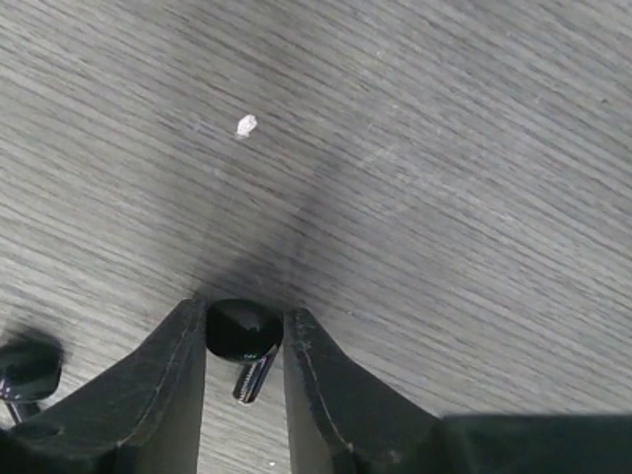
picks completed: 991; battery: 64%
Estimate the distance between the camera and the spot at pixel (470, 82). (in centimeters) Just the number.
12.7
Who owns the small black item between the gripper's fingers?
Can't tell from the photo
Say the depth of the spot at pixel (304, 446). (in centimeters) Just the number.
9.5
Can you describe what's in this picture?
A gripper's two dark fingers are closing around a small glossy black object with a short stem on a grey wood-grain surface, with a similar object at the left.
Give me the range from the camera to the black earbud at (241, 329). (in centimeters) Just the number.
14.3
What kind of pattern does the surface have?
Fine, streaky wood-grain lines
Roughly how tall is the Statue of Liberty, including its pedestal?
About 93 metres
Say which is more distant from the camera: the spot at pixel (152, 246) or the spot at pixel (227, 432).
spot at pixel (227, 432)
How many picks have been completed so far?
991 picks have been completed.
